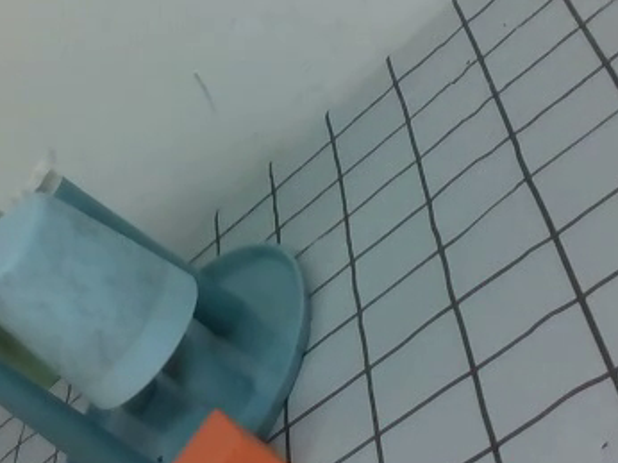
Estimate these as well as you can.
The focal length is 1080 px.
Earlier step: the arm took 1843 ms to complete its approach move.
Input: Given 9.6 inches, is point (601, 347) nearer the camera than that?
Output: no
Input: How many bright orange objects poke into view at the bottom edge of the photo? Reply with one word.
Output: One
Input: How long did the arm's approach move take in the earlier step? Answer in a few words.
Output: 1843 ms
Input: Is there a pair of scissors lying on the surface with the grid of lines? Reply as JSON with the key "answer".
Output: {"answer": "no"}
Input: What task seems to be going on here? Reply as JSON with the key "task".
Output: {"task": "handling a light blue cup at a teal rack, probably hanging it up or taking it off"}
